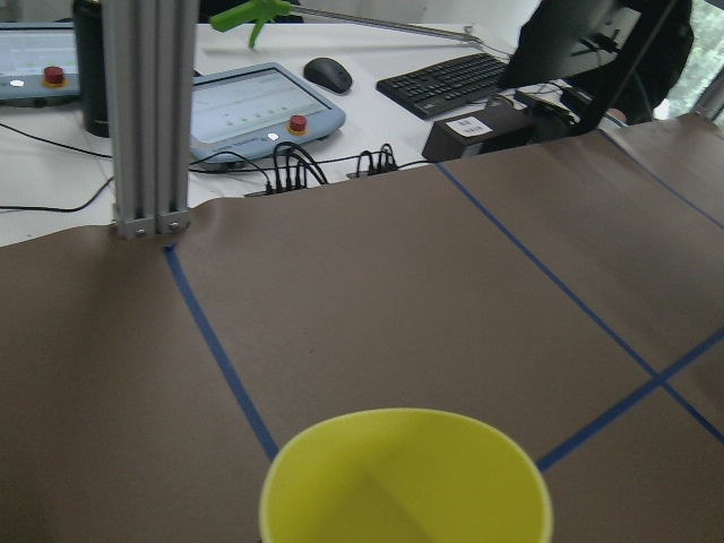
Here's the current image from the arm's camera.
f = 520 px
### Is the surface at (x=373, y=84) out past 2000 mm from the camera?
No

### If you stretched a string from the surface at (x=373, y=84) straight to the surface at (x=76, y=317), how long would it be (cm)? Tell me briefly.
Straight-line distance, the surface at (x=373, y=84) to the surface at (x=76, y=317): 83.2 cm.

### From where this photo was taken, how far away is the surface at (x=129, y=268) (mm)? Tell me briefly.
The distance between the lens and the surface at (x=129, y=268) is 486 mm.

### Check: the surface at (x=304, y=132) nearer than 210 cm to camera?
Yes

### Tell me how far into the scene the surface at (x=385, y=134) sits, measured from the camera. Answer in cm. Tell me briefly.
Along the camera's viewing axis, the surface at (x=385, y=134) is 96.5 cm out.

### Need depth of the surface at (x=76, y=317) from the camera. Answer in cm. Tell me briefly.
Seen from the camera, the surface at (x=76, y=317) lies at a depth of 44.0 cm.

